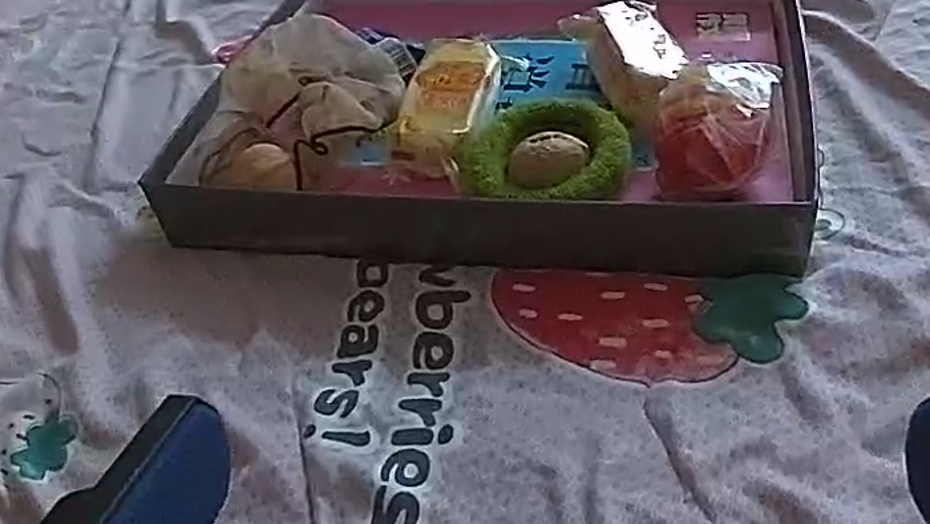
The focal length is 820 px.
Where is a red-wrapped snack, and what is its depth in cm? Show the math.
Pixel: (710, 113)
Endpoints: (654, 131), (769, 131)
Span in pixels = 769 - 654 = 115 px
Real span ≈ 4.6 cm
Distance from the camera = focal length * real span / span in pixels = 820 * 4.6 / 115 = 32.8 cm
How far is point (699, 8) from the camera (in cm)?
48.1
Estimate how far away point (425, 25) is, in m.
0.497
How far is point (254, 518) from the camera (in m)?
0.233
